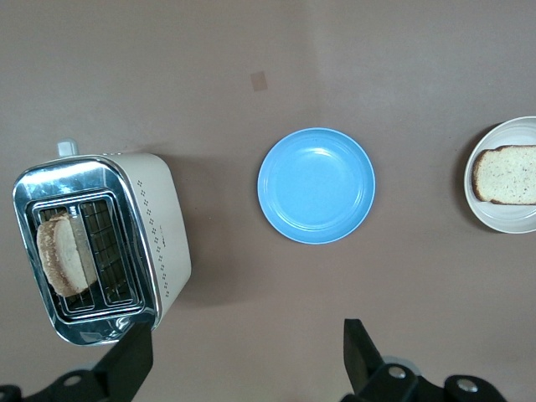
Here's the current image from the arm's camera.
With col = 1 - int(2 * x / width), which index would the speckled crust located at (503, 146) get, column 1 or column 0?
[a] column 1
[b] column 0
=> [b] column 0
Suppose the arm on whichever side of the frame is closer handles the speckled crust. Is that the left-side arm?
[a] no
[b] yes
=> [a] no
